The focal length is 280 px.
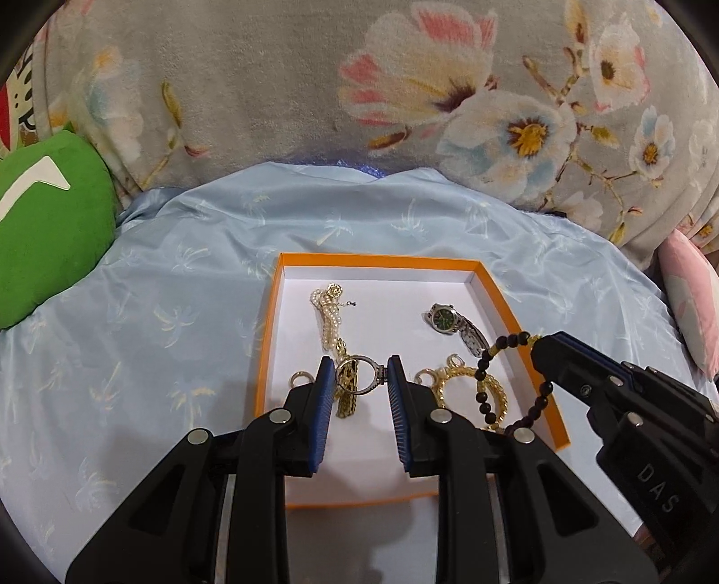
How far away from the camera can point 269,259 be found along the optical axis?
0.272 meters

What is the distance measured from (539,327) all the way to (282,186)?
0.328 meters

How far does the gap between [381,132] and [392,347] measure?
25.9 centimetres

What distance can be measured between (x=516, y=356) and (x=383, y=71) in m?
0.324

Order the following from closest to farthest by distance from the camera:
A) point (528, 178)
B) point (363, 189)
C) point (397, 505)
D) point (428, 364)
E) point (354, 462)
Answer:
1. point (397, 505)
2. point (354, 462)
3. point (428, 364)
4. point (363, 189)
5. point (528, 178)

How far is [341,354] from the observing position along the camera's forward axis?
8.12 inches

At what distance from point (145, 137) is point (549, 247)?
0.586 metres

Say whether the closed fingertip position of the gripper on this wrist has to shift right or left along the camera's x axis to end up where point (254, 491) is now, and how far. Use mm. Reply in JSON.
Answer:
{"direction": "left", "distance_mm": 23}

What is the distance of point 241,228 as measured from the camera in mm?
283

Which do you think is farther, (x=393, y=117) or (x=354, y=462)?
(x=393, y=117)

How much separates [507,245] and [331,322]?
23.4cm

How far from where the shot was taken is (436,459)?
0.063 meters

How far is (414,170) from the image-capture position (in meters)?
0.310

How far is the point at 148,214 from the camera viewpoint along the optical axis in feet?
1.065

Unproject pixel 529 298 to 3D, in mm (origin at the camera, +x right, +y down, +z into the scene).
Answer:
(201, 8, 285)

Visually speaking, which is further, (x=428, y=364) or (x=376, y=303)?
(x=376, y=303)

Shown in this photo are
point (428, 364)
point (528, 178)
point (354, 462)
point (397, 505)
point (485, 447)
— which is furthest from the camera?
point (528, 178)

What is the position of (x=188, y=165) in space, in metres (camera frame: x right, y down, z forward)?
(-0.241, -0.179, 0.305)

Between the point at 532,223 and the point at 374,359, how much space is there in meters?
0.288

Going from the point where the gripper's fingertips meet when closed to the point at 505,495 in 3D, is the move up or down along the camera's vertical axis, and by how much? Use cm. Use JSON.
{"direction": "down", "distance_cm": 2.1}

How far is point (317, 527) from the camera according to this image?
0.116 meters

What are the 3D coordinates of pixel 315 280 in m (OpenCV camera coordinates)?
(-0.044, -0.010, 0.267)

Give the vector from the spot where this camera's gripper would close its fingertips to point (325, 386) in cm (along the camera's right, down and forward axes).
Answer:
(-1.2, -0.1, -3.6)

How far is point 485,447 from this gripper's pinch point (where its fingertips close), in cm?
7.6

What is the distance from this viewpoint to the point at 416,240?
11.66 inches

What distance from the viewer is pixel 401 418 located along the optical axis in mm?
81

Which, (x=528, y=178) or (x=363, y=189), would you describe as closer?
(x=363, y=189)
